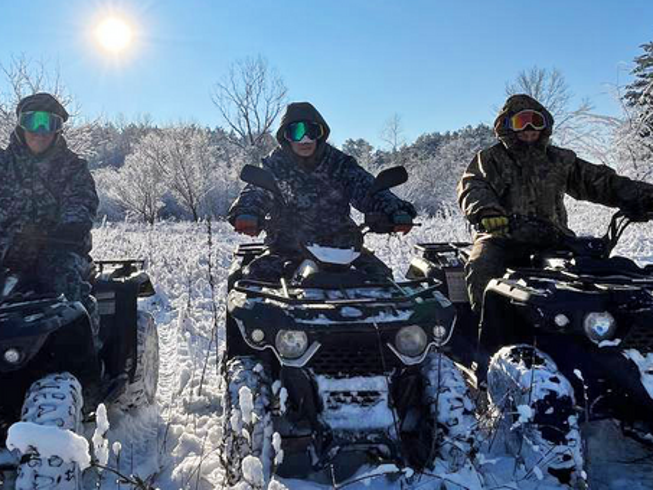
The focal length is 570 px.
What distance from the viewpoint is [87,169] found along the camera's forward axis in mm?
4059

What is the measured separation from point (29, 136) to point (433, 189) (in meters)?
55.5

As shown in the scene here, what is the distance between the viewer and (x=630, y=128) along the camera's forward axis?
510 inches

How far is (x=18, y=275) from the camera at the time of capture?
3394 mm

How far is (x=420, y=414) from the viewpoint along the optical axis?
2.98 m

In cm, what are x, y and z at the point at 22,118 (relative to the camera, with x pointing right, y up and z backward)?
(-213, 88, -381)

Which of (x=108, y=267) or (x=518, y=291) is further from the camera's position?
(x=108, y=267)

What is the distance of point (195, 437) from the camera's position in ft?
11.8

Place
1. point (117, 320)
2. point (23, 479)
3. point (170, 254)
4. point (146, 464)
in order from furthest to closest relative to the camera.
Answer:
point (170, 254)
point (117, 320)
point (146, 464)
point (23, 479)

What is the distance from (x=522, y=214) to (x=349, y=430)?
101 inches

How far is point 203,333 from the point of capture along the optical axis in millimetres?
6680

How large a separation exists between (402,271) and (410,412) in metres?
7.50

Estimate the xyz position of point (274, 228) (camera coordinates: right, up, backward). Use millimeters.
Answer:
(-406, 128, -4404)

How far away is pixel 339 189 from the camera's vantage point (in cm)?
453

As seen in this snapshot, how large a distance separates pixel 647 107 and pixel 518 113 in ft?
31.1

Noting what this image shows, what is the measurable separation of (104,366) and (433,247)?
10.5 ft

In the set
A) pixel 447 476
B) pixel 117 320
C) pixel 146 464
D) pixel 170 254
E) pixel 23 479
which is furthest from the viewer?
pixel 170 254

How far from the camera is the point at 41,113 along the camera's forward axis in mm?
3809

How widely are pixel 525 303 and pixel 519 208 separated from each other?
5.14 feet

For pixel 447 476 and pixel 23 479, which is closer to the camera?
pixel 23 479

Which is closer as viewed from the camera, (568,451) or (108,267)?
(568,451)

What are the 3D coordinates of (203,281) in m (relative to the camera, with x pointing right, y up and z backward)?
(-2.16, -0.65, -9.93)

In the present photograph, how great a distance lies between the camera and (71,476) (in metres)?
2.26
